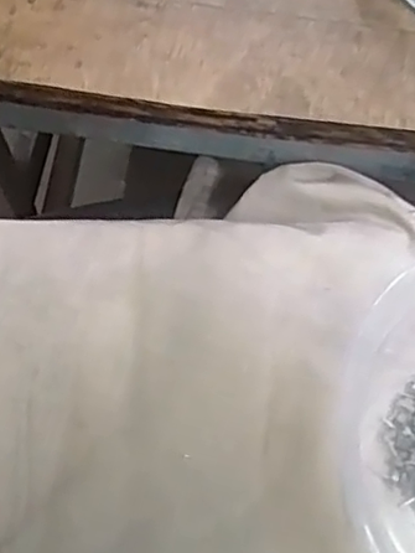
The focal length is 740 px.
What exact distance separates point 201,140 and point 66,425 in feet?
0.501

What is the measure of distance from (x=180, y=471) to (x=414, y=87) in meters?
0.177

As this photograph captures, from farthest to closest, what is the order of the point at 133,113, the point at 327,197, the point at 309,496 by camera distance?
the point at 327,197
the point at 133,113
the point at 309,496

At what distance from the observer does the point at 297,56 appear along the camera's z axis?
0.308m

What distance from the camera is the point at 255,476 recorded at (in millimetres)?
257

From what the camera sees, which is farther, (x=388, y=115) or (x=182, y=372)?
(x=388, y=115)

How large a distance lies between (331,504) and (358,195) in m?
0.134

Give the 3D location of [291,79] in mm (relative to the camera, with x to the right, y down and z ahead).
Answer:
(34, -80, 301)

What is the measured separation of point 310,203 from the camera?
13.34 inches

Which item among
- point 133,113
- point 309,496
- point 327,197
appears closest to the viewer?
point 309,496

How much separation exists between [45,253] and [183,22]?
0.113m

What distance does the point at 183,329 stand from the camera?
0.904 feet

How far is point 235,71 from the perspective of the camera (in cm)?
29.7

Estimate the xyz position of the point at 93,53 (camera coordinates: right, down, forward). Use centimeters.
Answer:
(-4.6, -9.0, 29.2)

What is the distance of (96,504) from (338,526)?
0.265 feet

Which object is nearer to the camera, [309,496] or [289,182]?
[309,496]

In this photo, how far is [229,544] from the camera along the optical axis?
0.803 feet

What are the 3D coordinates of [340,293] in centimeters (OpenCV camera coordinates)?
(5.1, 0.6, 29.7)

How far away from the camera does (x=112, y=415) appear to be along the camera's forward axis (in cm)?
25.7

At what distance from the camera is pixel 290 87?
299 millimetres

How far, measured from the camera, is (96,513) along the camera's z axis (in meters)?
0.243

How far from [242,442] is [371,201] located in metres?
0.126

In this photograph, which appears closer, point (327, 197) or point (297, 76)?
point (297, 76)
